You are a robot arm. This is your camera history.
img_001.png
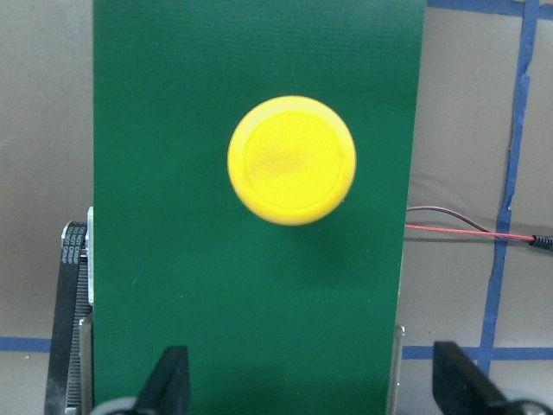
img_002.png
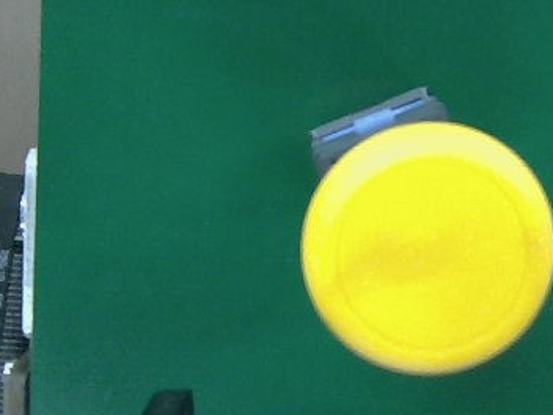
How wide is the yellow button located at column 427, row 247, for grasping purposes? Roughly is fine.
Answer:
5 cm wide.
